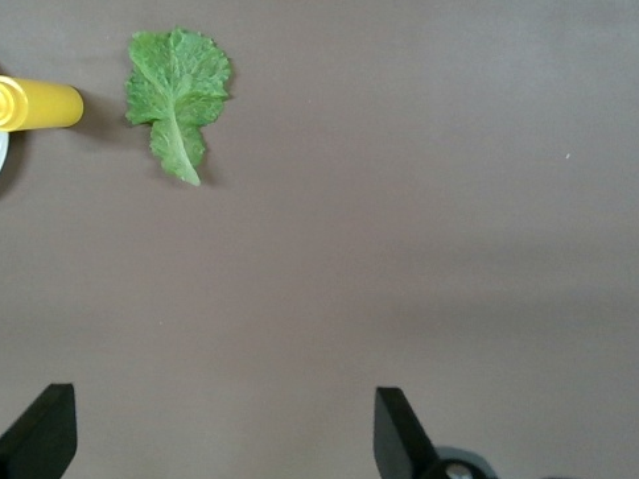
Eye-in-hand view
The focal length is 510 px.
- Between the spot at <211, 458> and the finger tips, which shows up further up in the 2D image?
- The finger tips.
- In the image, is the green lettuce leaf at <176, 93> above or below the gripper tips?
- Above.
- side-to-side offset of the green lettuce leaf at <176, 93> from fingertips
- 8.0 centimetres left.
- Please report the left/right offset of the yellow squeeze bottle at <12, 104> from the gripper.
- 20.1 centimetres left.
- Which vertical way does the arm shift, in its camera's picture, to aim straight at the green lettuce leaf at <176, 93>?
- Up.
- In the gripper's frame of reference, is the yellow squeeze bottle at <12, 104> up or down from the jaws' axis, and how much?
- 12.0 centimetres up.
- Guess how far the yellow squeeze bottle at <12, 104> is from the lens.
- 43.3 centimetres.
